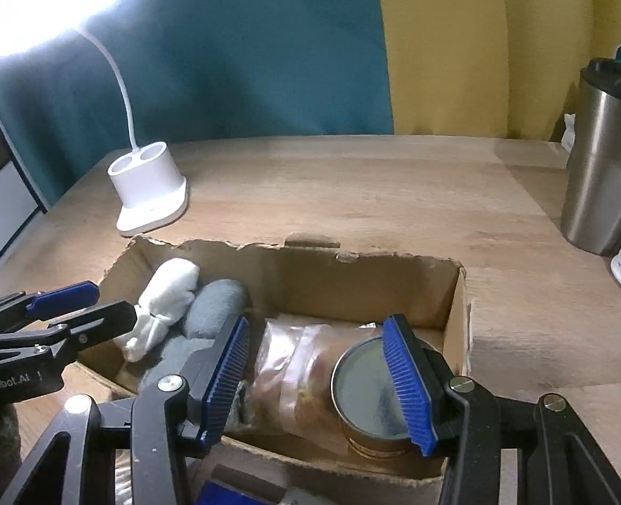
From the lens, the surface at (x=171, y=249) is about 245mm away.
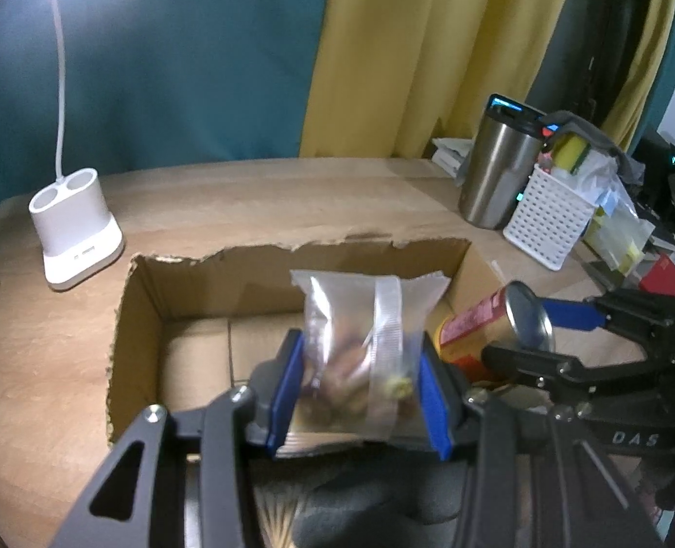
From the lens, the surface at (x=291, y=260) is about 191mm away.
